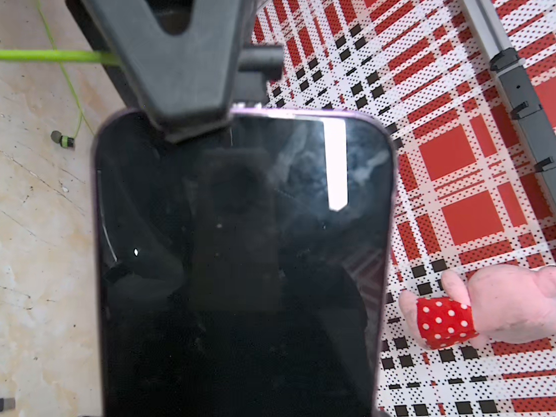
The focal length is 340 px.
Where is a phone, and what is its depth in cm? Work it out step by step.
Pixel: (245, 217)
Edge pixels: (100, 333), (378, 332)
Size in pixels = √((378 - 100)² + (333 - 332)²) = 278 px
True size ≈ 7.1 cm
Depth = focal length · true size / size in pixels = 340 · 7.1 / 278 = 8.7 cm
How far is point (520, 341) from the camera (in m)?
0.473
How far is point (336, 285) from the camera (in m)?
0.086
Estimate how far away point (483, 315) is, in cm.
46.3
